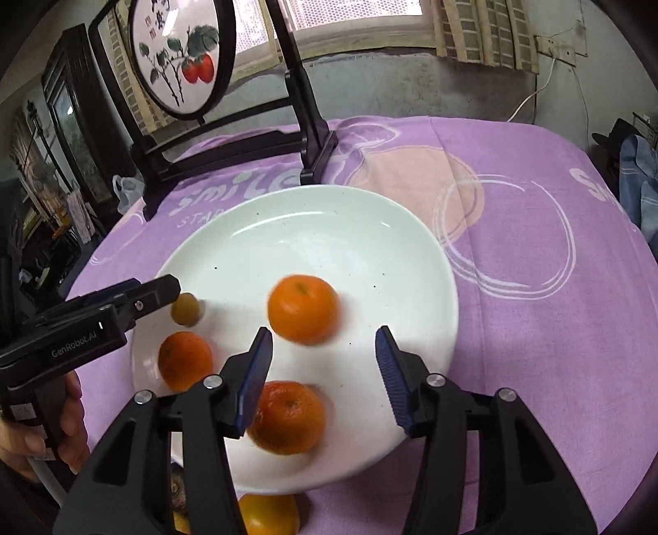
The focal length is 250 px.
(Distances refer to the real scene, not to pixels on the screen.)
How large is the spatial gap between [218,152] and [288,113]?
642mm

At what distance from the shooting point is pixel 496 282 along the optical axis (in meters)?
0.15

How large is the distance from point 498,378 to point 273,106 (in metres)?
0.36

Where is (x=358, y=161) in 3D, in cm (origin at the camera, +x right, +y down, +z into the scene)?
(4.2, -13.7, 30.2)

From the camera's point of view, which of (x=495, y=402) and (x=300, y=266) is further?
(x=300, y=266)

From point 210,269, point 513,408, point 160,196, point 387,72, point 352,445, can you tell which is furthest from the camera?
point 387,72

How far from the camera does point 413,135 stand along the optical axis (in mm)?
302

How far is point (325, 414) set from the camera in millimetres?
115

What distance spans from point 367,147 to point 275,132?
0.13 meters

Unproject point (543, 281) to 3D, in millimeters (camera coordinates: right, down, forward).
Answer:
(165, 9, 139)

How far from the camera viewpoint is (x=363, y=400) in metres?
0.13

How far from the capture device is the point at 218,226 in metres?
0.25

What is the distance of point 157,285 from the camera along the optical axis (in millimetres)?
142

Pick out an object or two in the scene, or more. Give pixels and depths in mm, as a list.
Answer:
- small fruit [186,308]: 187 mm
- blurred orange [304,308]: 148 mm
- plate [329,230]: 225 mm

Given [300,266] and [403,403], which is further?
[300,266]

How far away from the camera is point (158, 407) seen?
6.2 cm

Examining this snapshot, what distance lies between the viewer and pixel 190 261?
0.23m

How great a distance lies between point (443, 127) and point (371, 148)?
0.399 feet
